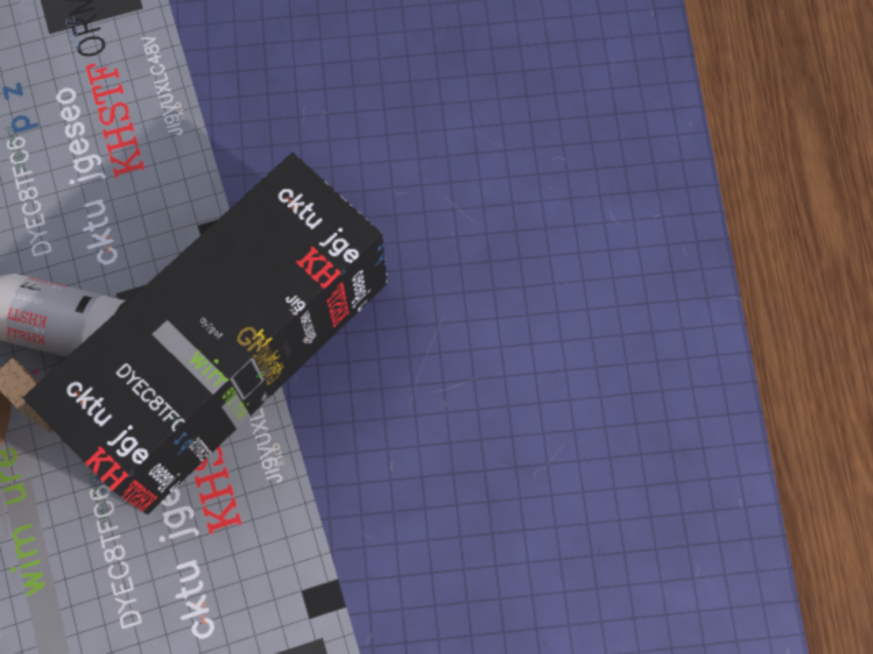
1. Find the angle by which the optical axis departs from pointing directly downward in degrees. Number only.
18
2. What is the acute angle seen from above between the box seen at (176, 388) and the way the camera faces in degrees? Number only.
43
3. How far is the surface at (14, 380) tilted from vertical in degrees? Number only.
90
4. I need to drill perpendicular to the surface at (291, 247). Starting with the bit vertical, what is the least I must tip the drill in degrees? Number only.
0
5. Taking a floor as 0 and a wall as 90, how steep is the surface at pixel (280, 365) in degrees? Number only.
90
